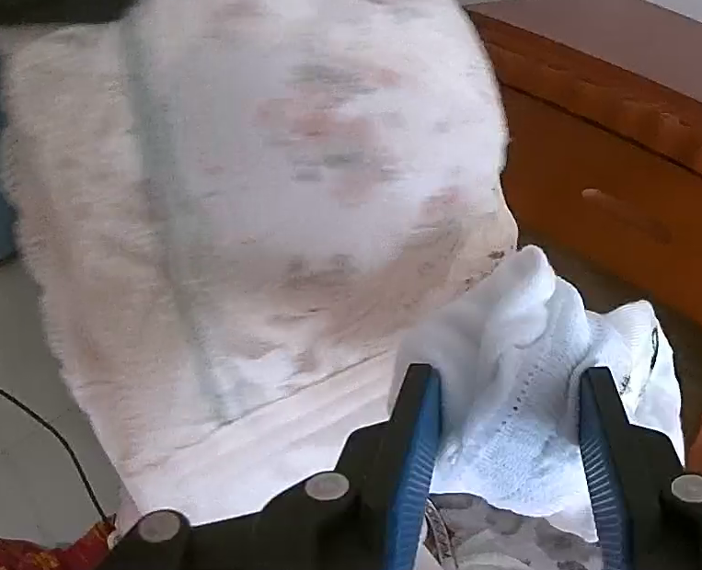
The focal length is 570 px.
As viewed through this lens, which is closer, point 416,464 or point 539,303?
point 416,464

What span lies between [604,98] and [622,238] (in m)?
0.146

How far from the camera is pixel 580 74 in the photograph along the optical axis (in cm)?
45.5

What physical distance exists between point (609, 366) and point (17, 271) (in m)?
1.855

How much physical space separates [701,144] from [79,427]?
53.38 inches

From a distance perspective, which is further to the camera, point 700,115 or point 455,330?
point 700,115

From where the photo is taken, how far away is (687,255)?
471 millimetres

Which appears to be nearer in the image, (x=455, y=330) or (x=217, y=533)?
(x=217, y=533)

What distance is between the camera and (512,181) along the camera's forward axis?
1.973 feet

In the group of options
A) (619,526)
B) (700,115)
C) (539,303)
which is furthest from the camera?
(700,115)

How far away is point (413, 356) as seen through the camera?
127mm

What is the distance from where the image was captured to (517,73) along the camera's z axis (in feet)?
1.726

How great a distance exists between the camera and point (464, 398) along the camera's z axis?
0.116 meters

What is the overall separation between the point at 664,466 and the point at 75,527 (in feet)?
4.207

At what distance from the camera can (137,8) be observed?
0.098m

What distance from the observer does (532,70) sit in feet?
1.674

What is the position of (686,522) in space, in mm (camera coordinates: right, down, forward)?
(45, 35, 65)

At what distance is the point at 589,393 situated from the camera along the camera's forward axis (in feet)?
0.334

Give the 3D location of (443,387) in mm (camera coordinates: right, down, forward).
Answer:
(19, 22, 118)

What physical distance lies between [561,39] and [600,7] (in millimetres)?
212

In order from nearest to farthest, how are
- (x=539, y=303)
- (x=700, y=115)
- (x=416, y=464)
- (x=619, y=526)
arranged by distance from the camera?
(x=619, y=526), (x=416, y=464), (x=539, y=303), (x=700, y=115)

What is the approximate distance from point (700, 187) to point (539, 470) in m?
0.434

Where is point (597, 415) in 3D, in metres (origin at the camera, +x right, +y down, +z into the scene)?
(0.043, 0.024, 0.094)
